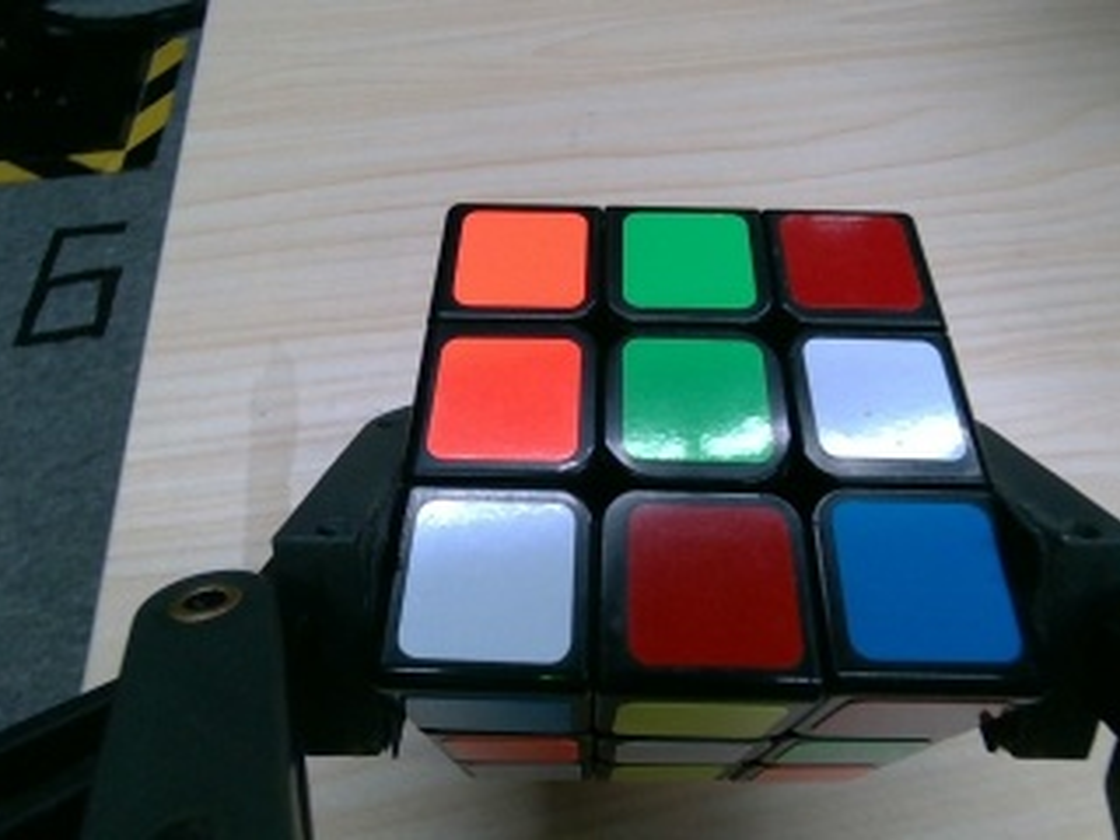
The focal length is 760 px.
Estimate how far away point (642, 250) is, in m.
0.08
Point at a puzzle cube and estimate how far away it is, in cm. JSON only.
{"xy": [698, 460], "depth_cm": 6.5}
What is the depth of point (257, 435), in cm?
16.3
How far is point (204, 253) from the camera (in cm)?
19.1
